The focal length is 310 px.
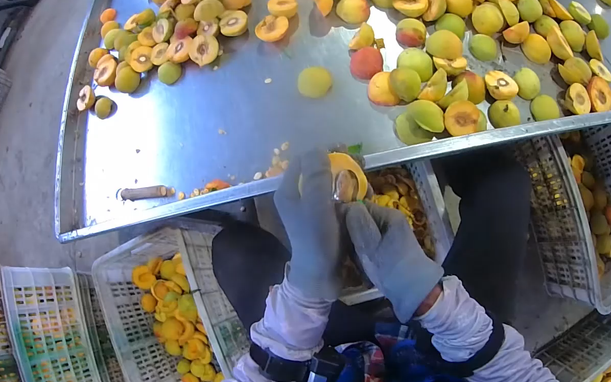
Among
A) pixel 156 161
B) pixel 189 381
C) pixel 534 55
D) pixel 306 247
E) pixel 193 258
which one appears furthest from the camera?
pixel 189 381

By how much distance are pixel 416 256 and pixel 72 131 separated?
841 millimetres

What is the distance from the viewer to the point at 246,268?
510mm

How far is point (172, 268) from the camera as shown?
2.837 feet

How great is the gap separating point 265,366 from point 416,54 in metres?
0.50

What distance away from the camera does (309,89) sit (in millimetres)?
512

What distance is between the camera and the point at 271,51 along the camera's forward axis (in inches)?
21.95

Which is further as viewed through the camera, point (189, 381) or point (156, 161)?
point (189, 381)

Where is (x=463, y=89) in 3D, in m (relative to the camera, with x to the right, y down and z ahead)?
(0.237, -0.155, 0.412)

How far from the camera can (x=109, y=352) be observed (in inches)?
29.42

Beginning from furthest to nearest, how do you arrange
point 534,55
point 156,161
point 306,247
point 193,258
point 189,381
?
point 189,381 > point 193,258 > point 156,161 > point 534,55 > point 306,247

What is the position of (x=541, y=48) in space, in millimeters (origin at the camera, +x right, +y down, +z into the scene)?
(433, -269, 411)

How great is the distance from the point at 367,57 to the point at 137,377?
93.8 centimetres

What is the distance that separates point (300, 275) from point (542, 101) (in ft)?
1.58

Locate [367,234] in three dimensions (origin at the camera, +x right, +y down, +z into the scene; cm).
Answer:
(5.5, 3.9, 27.6)

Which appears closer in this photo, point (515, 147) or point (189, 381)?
point (515, 147)

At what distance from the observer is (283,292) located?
297 mm

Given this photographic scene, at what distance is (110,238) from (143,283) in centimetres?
32.3

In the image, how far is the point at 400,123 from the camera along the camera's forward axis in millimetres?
457

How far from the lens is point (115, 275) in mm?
798

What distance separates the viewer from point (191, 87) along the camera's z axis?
1.938ft

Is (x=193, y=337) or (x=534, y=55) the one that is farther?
(x=193, y=337)

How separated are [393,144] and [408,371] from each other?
1.120 ft
